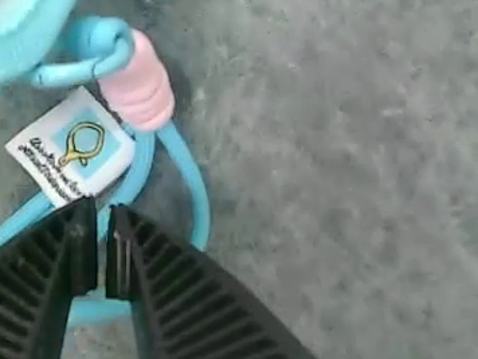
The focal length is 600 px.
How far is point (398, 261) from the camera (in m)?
0.197
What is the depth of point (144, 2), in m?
0.192
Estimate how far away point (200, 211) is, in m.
0.184
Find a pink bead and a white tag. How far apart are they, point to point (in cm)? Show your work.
Pink bead: at (148, 98), depth ≈ 16.2 cm
White tag: at (77, 149), depth ≈ 17.8 cm
Gap across the image ≈ 2.6 cm
Depth gap = 17.8 - 16.2 = 1.6 cm
Total distance = sqrt(gap across the image^2 + depth gap^2) = sqrt(2.6^2 + 1.6^2) = 3.1 cm
